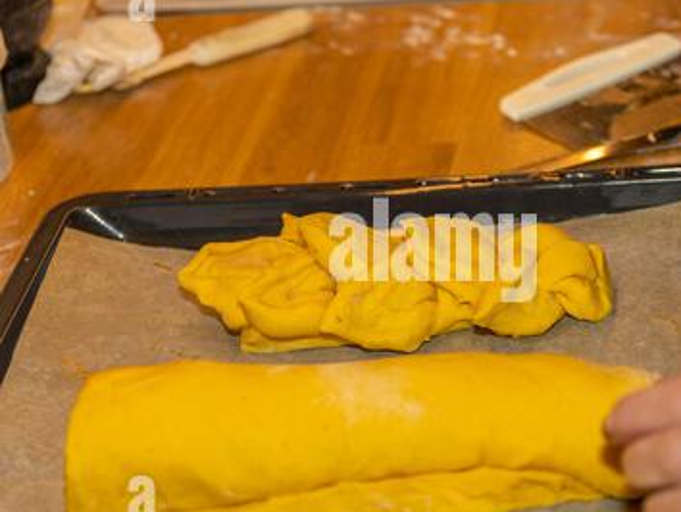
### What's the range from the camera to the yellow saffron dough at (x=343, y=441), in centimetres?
I'd say 99 cm.

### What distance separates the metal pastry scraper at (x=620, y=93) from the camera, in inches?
Its depth is about 49 in.

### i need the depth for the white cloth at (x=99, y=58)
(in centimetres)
Estimated at 133 cm.

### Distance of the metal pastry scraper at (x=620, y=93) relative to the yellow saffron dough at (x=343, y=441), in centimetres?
Somewhere around 39 cm.

